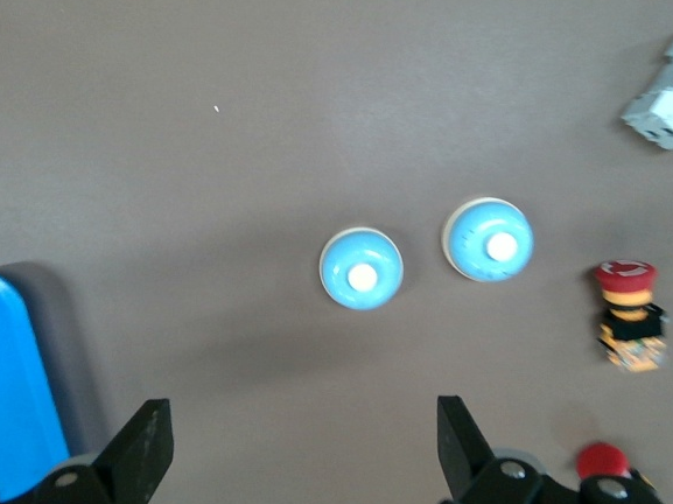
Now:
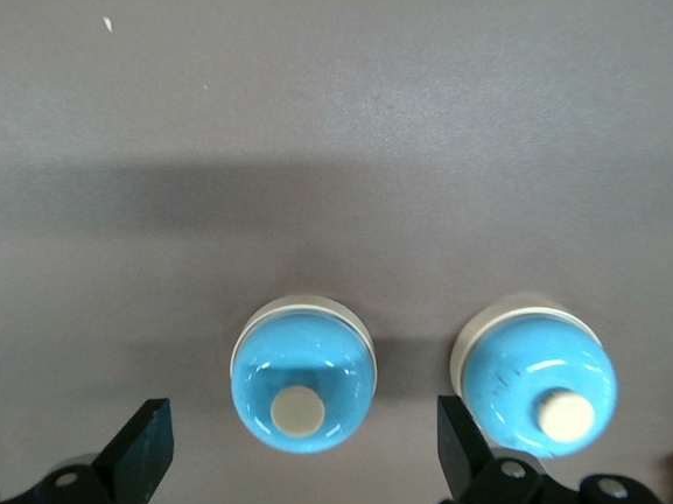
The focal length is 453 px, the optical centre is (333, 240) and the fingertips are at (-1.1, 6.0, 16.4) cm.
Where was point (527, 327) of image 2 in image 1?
[475, 209]
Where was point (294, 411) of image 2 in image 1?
[361, 277]
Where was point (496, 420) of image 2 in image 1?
[467, 260]
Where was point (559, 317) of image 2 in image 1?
[492, 201]
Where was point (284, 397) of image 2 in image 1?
[353, 271]
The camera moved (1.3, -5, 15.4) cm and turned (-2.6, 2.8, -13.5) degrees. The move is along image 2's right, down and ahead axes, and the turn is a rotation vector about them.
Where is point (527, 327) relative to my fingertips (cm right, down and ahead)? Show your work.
In image 1: (475, 209)
Lens distortion: small
Without the rotation = (475, 209) rotated by (2.6, -2.8, 13.5) degrees = (457, 220)
Disparity in y = 220 - 327 = -107 px
Pixels from centre = 220 - 240 = -20 px
Depth = (focal length × move down - pixels from centre × move ahead) / disparity = (453 × (-5) - (-20) × 15.4) / (-107) = (-2265 - (-308)) / (-107) = -1957 / (-107) = 18.3 cm
Right of the camera = (x - centre x) × depth / focal length = (527 - 333) × 18.3 / 453 = 7.8 cm
Down from the camera = (y - centre y) × depth / focal length = (327 - 240) × 18.3 / 453 = 3.5 cm
Offset = (right, down, depth) - fingertips = (7.8, 3.5, 18.3) - (-1.1, 6.0, 16.4) = (8.9, -2.5, 1.9) cm
Between the fingers? no
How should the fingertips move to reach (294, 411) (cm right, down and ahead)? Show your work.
In image 1: (361, 277)
Lens distortion: small
Without the rotation = (361, 277) rotated by (2.6, -2.8, 13.5) degrees = (332, 259)
Disparity in y = 259 - 411 = -152 px
Pixels from centre = 259 - 240 = 19 px
Depth = (focal length × move down - pixels from centre × move ahead) / disparity = (453 × (-5) - 19 × 15.4) / (-152) = (-2265 - 292.6) / (-152) = -2557.6 / (-152) = 16.8 cm
Right of the camera = (x - centre x) × depth / focal length = (294 - 333) × 16.8 / 453 = -1.4 cm
Down from the camera = (y - centre y) × depth / focal length = (411 - 240) × 16.8 / 453 = 6.3 cm
Offset = (right, down, depth) - fingertips = (-1.4, 6.3, 16.8) - (-1.1, 6.0, 16.4) = (-0.3, 0.3, 0.4) cm
Between the fingers? yes
